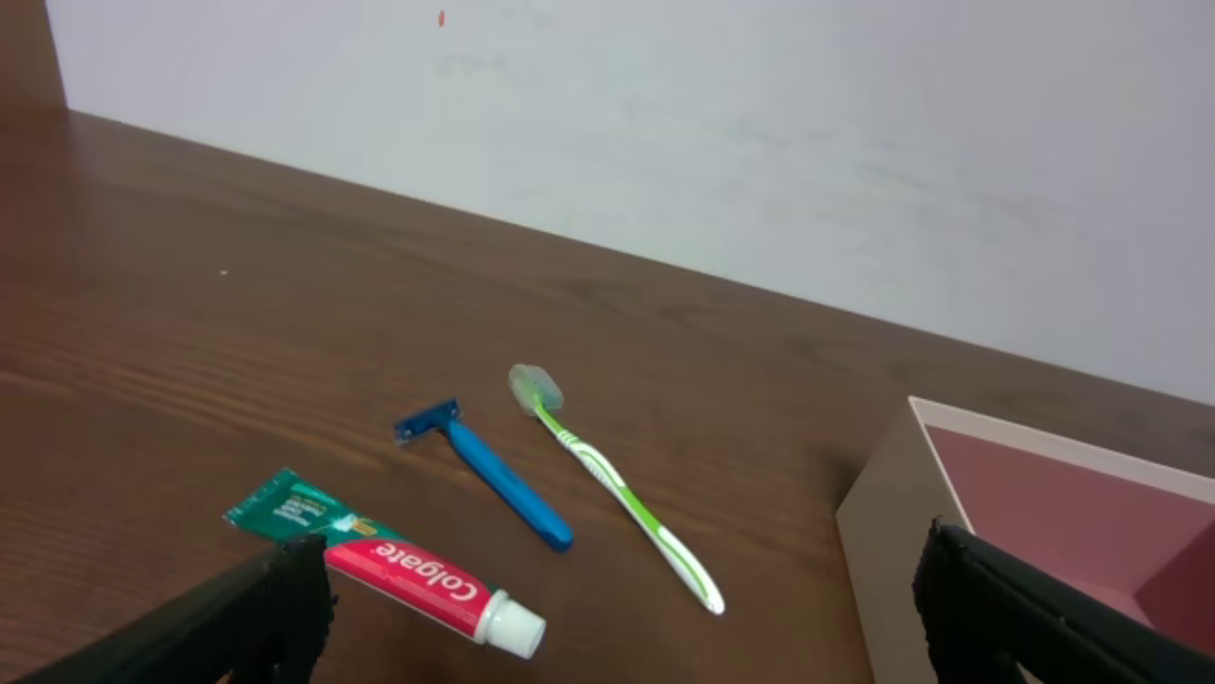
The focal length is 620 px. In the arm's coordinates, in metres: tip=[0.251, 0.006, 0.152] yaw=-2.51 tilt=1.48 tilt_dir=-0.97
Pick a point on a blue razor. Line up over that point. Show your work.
Blue razor: pixel (441, 417)
Going straight down, the gripper lands: below the picture
Gap right in the picture ≈ -0.056 m
Gap up in the picture ≈ 0.211 m
Picture right, in the arm's axes = (cos(yaw), sin(yaw)) = (cos(-2.51), sin(-2.51)) = (-0.807, -0.590)
Picture up, in the arm's axes = (-sin(yaw), cos(yaw)) = (0.590, -0.807)
Move = gap right × picture right + gap up × picture up = -0.056 × (-0.807, -0.590) + 0.211 × (0.590, -0.807) = (0.170, -0.137) m
Target = tip + move = (0.251, 0.006) + (0.170, -0.137) = (0.421, -0.131) m
Length of the move = √(0.170² + (-0.137)²) = 0.218 m
Lined up before the move (within 0.02 m)? 0.218 ≥ 0.02, so no
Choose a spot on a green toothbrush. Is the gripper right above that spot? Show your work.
Green toothbrush: pixel (534, 388)
Going straight down, the gripper lands: below the picture
Gap right in the picture ≈ -0.009 m
Gap up in the picture ≈ 0.249 m
Picture right, in the arm's axes = (cos(yaw), sin(yaw)) = (cos(-2.51), sin(-2.51)) = (-0.807, -0.590)
Picture up, in the arm's axes = (-sin(yaw), cos(yaw)) = (0.590, -0.807)
Move = gap right × picture right + gap up × picture up = -0.009 × (-0.807, -0.590) + 0.249 × (0.590, -0.807) = (0.154, -0.196) m
Target = tip + move = (0.251, 0.006) + (0.154, -0.196) = (0.405, -0.190) m
Length of the move = √(0.154² + (-0.196)²) = 0.249 m
Lined up (within 0.02 m)? 0.249 ≥ 0.02, so no
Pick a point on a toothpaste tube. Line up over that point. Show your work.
Toothpaste tube: pixel (289, 510)
Going straight down, the gripper lands: below the picture
Gap right in the picture ≈ -0.105 m
Gap up in the picture ≈ 0.131 m
Picture right, in the arm's axes = (cos(yaw), sin(yaw)) = (cos(-2.51), sin(-2.51)) = (-0.807, -0.590)
Picture up, in the arm's axes = (-sin(yaw), cos(yaw)) = (0.590, -0.807)
Move = gap right × picture right + gap up × picture up = -0.105 × (-0.807, -0.590) + 0.131 × (0.590, -0.807) = (0.162, -0.044) m
Target = tip + move = (0.251, 0.006) + (0.162, -0.044) = (0.413, -0.038) m
Length of the move = √(0.162² + (-0.044)²) = 0.168 m
Lined up before the move (within 0.02 m)? 0.168 ≥ 0.02, so no
